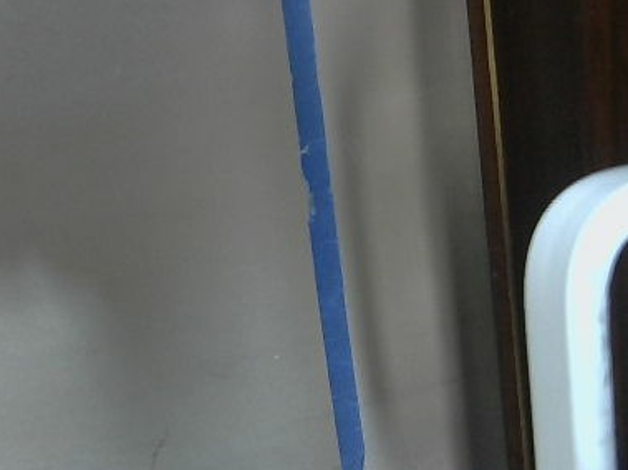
(1) Compute the depth of the spot at column 304, row 95 in camera coordinates.
Solution: The depth is 10.4 in.
(2) how far between the spot at column 569, row 398 and the spot at column 304, row 95
Solution: Straight line: 6.0 in.
(3) Compute the depth of the spot at column 454, row 189 in camera coordinates.
Solution: The camera is 11.3 in from the spot at column 454, row 189.
